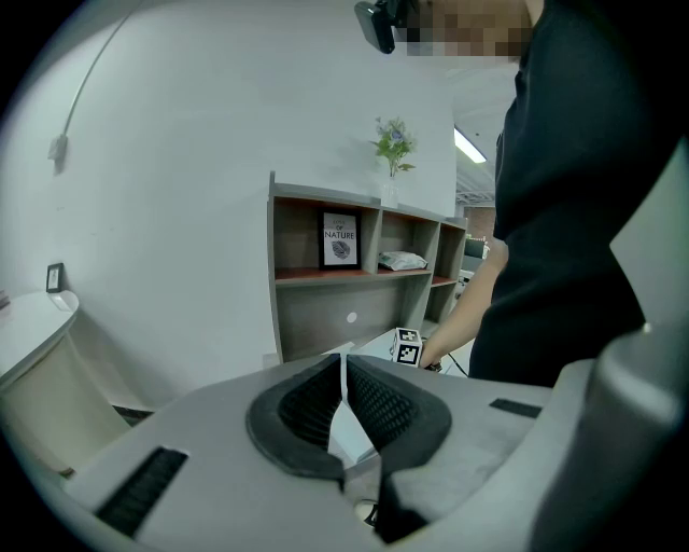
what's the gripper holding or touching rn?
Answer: Nothing clearly held; the black jaws look closed or nearly closed, with something pale visible between them.
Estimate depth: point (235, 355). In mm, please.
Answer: ~496 millimeters.
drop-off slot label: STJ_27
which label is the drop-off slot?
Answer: The drop-off slot is labelled STJ_27.
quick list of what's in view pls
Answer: Grey shelf unit, framed print, flowers in vase, white packet, marker cube, person in black, white table, gripper jaws.
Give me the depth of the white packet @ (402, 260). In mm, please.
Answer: ~580 millimeters.
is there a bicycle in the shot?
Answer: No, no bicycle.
